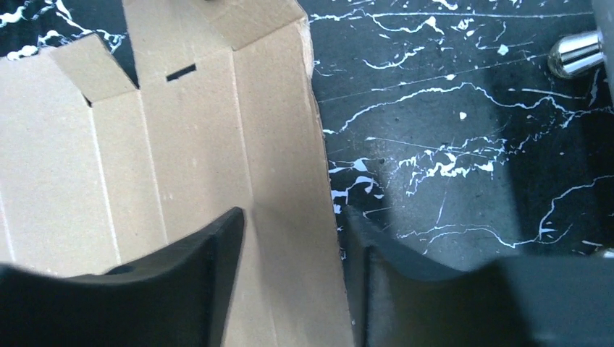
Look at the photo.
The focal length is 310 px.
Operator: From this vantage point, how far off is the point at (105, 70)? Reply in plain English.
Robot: Estimated at 196 mm.
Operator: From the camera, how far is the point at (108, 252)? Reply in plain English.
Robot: Roughly 204 mm from the viewpoint.
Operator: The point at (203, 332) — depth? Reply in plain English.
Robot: 92 mm, roughly.
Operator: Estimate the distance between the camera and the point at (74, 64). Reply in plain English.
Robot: About 200 mm from the camera.
